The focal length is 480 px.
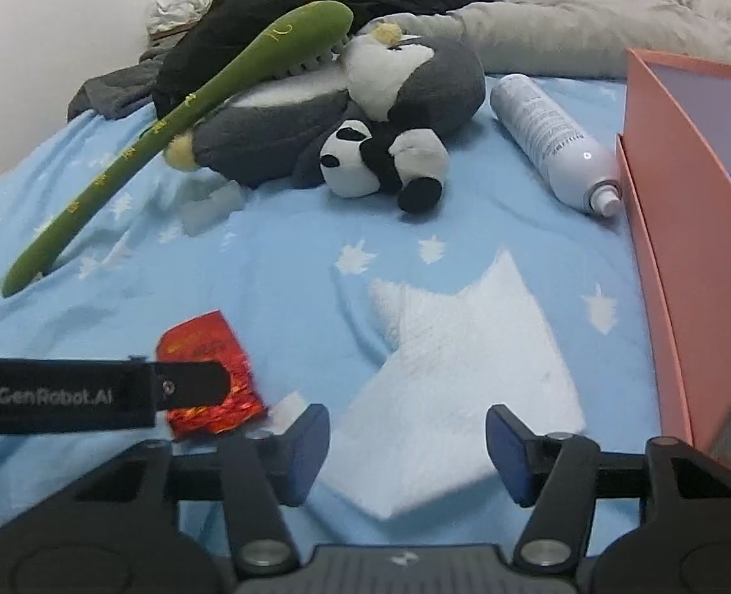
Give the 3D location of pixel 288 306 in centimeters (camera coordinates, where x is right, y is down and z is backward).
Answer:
(-5.0, 0.6, -30.5)

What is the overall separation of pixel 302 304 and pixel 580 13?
57.4 centimetres

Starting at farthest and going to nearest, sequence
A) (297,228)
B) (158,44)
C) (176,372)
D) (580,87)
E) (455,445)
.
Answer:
1. (158,44)
2. (580,87)
3. (297,228)
4. (455,445)
5. (176,372)

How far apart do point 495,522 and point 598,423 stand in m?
0.075

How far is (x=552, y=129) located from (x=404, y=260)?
6.82 inches

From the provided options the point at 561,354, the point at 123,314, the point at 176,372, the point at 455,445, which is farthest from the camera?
the point at 123,314

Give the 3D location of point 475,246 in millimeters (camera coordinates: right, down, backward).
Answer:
(77, -36, -329)

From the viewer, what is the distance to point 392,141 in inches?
14.83

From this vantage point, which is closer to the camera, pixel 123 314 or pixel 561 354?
pixel 561 354

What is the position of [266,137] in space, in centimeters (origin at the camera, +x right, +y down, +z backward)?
(-8.9, -14.0, -39.8)

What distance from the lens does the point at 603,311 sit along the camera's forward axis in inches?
10.29

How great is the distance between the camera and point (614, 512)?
6.04 inches

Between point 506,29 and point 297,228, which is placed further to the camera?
point 506,29

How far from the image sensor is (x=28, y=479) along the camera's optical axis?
222mm

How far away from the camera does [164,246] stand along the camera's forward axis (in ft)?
1.302

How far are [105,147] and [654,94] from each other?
0.724 m

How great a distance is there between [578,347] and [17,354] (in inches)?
15.75

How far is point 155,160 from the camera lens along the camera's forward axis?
54.7 centimetres

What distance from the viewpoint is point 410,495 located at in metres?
0.183

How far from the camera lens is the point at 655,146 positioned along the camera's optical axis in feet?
0.832

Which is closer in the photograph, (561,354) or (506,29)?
(561,354)

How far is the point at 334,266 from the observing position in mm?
327

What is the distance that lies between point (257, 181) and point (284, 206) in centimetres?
4.8
